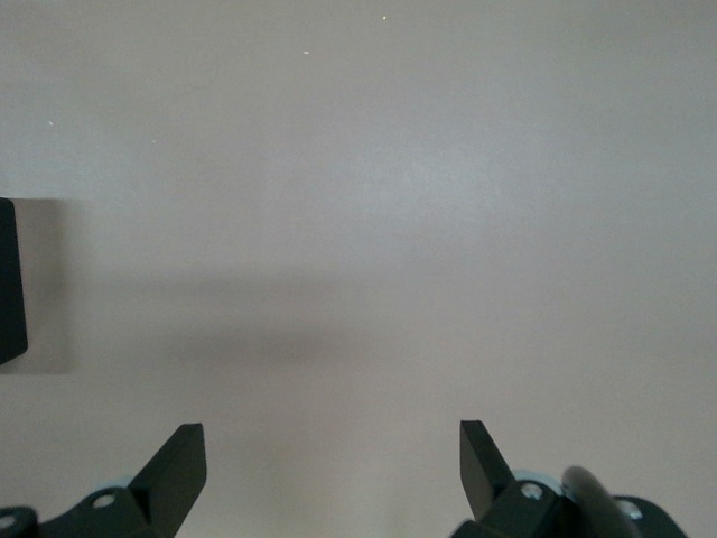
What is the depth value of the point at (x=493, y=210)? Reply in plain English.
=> Along the camera's viewing axis, the point at (x=493, y=210) is 609 mm out.
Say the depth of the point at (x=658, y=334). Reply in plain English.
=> From where the picture was taken, the point at (x=658, y=334) is about 629 mm away.
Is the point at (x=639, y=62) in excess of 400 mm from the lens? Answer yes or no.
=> Yes.
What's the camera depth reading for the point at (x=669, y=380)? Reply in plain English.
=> The point at (x=669, y=380) lies at roughly 636 mm from the camera.
